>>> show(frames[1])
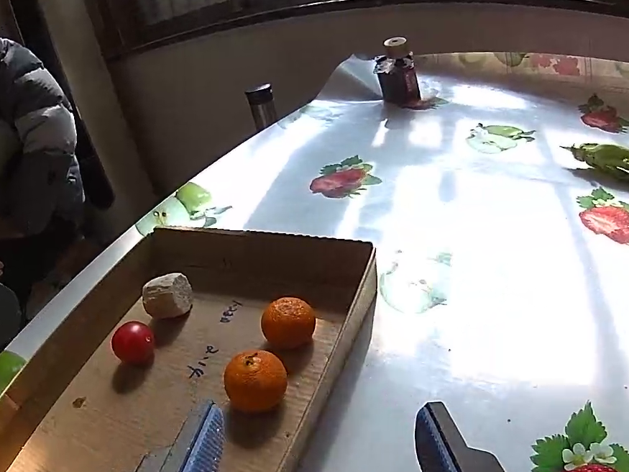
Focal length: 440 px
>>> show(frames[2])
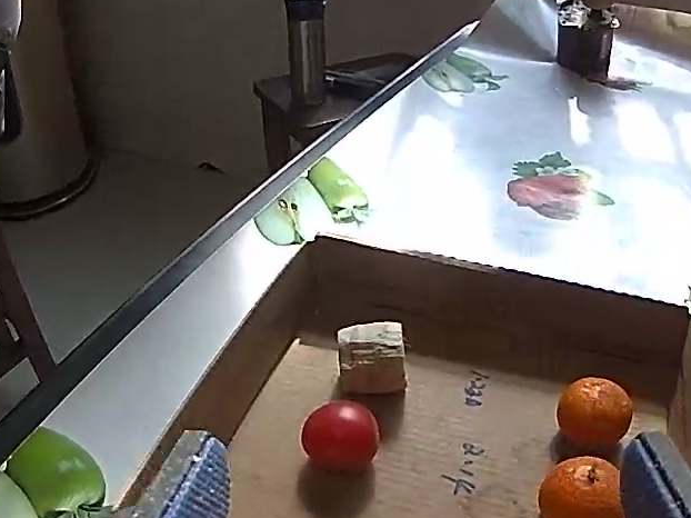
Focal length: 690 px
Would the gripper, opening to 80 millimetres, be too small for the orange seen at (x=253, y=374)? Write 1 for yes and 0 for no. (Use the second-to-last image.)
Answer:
0
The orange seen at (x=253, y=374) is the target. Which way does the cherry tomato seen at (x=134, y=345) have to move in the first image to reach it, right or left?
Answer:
Right
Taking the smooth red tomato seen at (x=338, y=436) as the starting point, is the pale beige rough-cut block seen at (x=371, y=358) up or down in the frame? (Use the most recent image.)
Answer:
Up
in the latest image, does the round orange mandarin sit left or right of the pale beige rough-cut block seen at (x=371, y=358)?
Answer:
Right
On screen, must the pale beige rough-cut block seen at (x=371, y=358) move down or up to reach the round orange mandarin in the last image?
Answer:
Down
